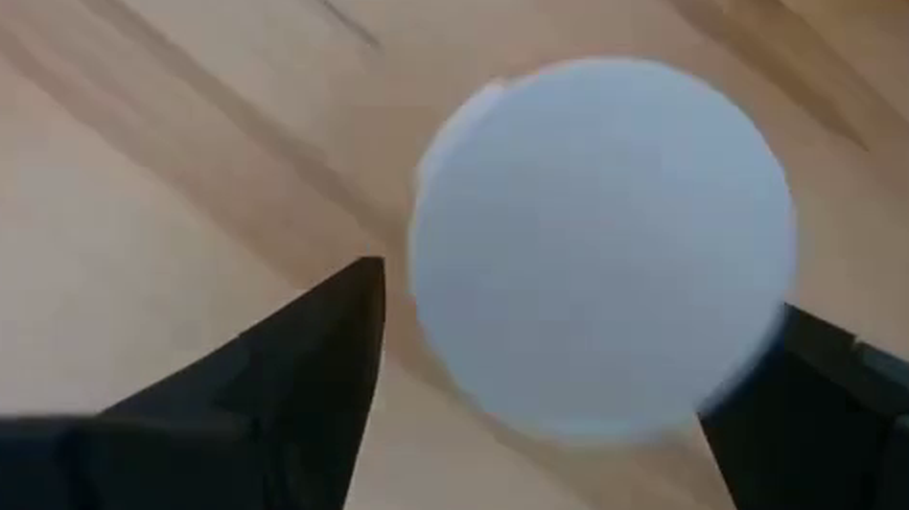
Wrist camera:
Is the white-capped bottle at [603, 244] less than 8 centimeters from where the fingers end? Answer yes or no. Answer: Yes
